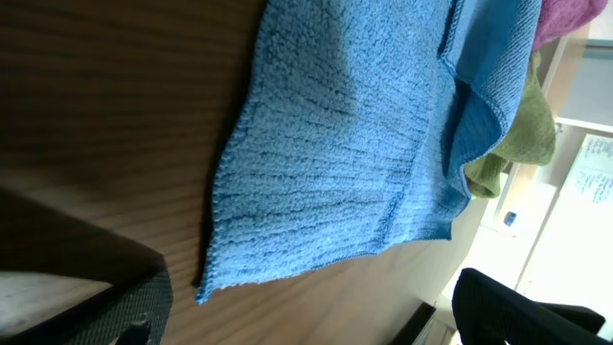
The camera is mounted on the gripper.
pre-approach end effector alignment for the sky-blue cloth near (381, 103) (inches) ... 1.5 right, 1.3 up
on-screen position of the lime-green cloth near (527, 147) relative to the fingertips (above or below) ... above
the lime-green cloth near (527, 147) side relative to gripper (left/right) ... right
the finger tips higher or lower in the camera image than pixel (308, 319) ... higher
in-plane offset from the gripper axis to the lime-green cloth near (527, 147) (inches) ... 9.5 right, 2.0 down
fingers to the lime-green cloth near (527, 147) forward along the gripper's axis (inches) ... 9.8
